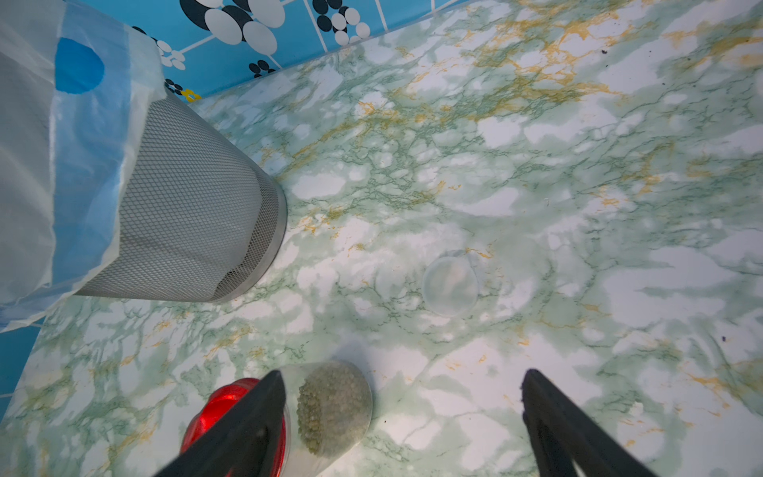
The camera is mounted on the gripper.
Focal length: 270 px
From the camera's perspective on the wrist, up or down to point at the thin translucent plastic bag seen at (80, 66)?
Up.
how far is the hand from the red lid at the finger tips
Measure in millimetres.
118 mm.
Is the thin translucent plastic bag further left than the gripper is? Answer yes or no.
Yes.
Quick check: fingertips to the thin translucent plastic bag, along the approach axis, how far (millimetres)?
96 mm.
